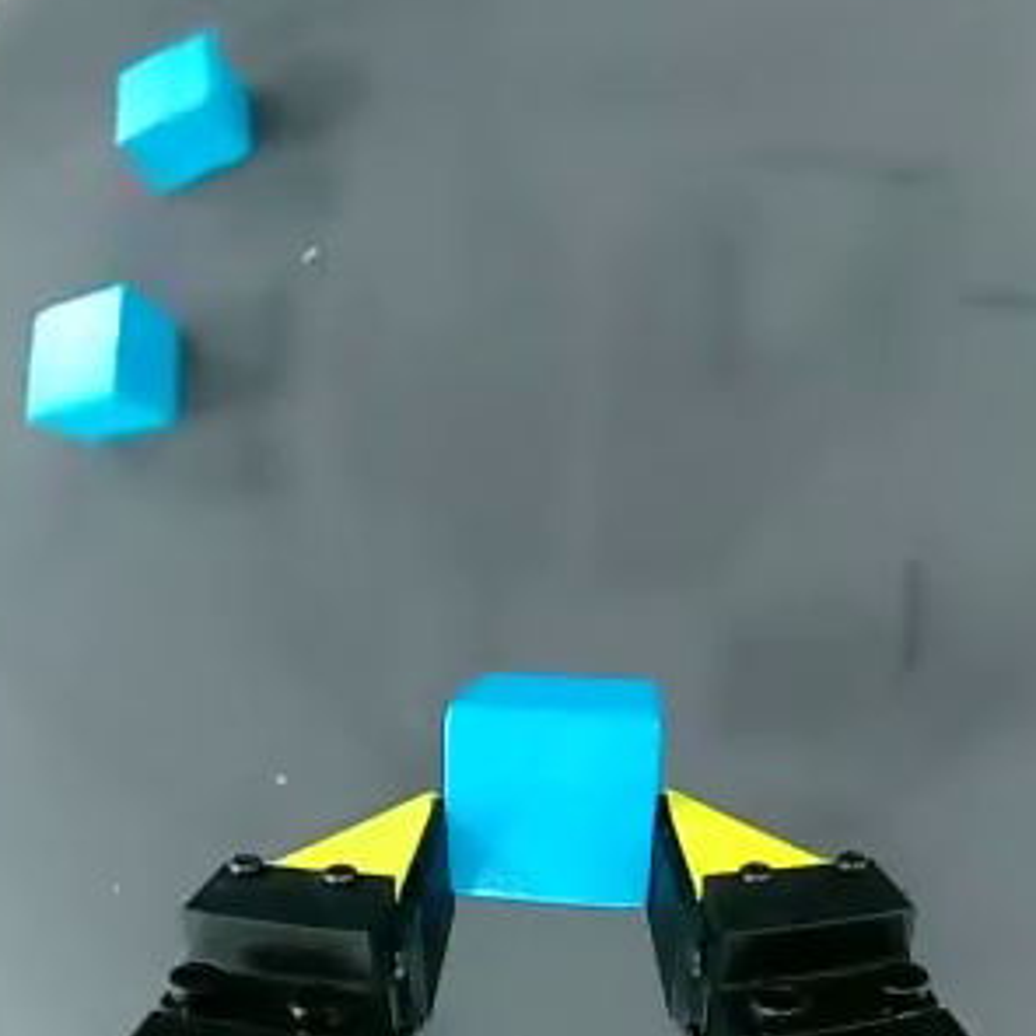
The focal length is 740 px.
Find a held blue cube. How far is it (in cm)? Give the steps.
Position in the image: (558, 782)
Edges: (441, 786), (657, 794)
Size in the image = sqrt((657 - 441)^2 + (794 - 786)^2) = 216 px
True size ≈ 2.9 cm
Distance = focal length * true size / size in the image = 740 * 2.9 / 216 = 9.9 cm
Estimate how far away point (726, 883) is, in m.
0.075
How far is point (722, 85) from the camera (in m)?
0.178
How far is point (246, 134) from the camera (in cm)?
17.6
